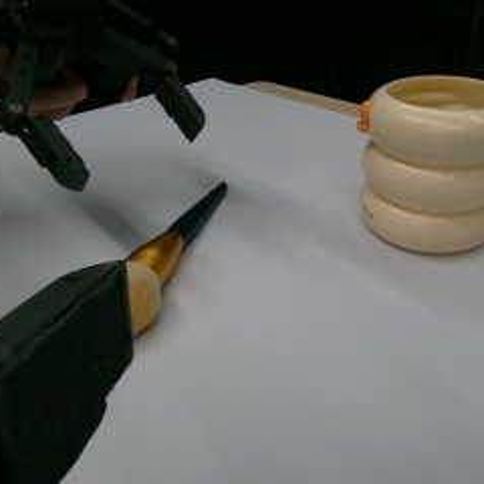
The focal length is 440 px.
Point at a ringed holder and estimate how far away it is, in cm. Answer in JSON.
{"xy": [436, 168], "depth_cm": 26.6}
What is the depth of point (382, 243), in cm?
31.7
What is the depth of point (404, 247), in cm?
30.4
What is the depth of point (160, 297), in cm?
25.6
